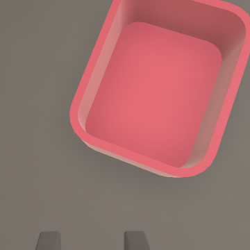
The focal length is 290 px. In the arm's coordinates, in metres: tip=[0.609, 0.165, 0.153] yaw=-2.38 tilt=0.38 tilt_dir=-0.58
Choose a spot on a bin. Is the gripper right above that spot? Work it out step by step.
Bin: at (163, 83)
Spot straight below the gripper: (105, 208)
Offset right in the picture ≈ 0.065 m
Offset up in the picture ≈ 0.132 m
Picture right, in the arm's axes = (cos(yaw), sin(yaw)) = (cos(-2.38), sin(-2.38)) = (-0.724, -0.690)
Picture up, in the arm's axes = (-sin(yaw), cos(yaw)) = (0.690, -0.724)
Move = offset right · picture right + offset up · picture up = 0.065 · (-0.724, -0.690) + 0.132 · (0.690, -0.724) = (0.044, -0.140) m
Target = tip + move = (0.609, 0.165) + (0.044, -0.140) = (0.653, 0.025) m
Distance to move = √(0.044² + (-0.140)²) = 0.147 m
Lined up (within 0.02 m)? 0.147 ≥ 0.02, so no
